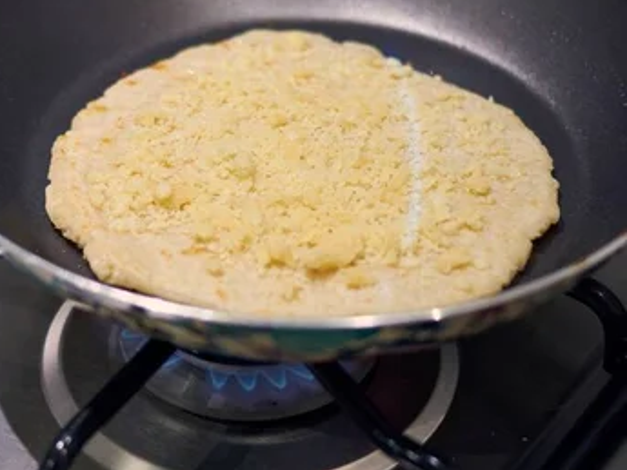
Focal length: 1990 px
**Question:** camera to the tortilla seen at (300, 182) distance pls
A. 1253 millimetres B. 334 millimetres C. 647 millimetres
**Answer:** C. 647 millimetres

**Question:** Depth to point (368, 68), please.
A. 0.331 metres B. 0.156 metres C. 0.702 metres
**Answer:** C. 0.702 metres

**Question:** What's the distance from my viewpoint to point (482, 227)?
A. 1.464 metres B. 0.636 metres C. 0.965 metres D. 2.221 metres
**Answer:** B. 0.636 metres

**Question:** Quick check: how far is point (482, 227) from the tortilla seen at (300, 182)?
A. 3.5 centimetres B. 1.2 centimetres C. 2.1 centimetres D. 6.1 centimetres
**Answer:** D. 6.1 centimetres

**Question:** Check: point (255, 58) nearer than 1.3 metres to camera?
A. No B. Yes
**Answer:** B. Yes

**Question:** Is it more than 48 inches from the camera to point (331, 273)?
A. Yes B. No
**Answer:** B. No

